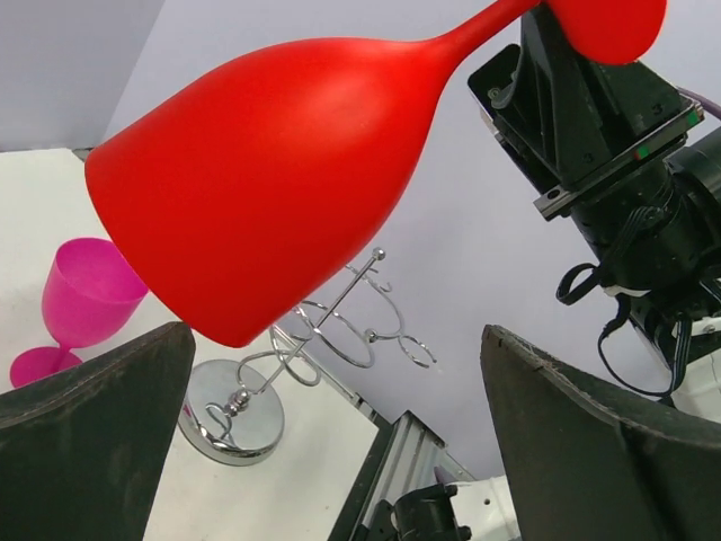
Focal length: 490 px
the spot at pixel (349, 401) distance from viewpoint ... 78.9cm.
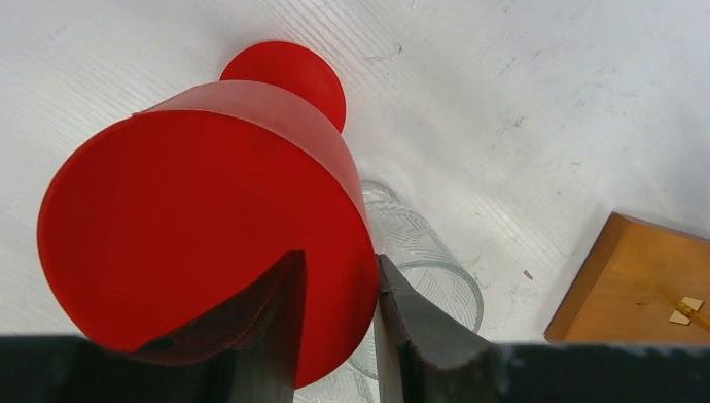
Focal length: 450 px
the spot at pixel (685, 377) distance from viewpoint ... 3.2cm.
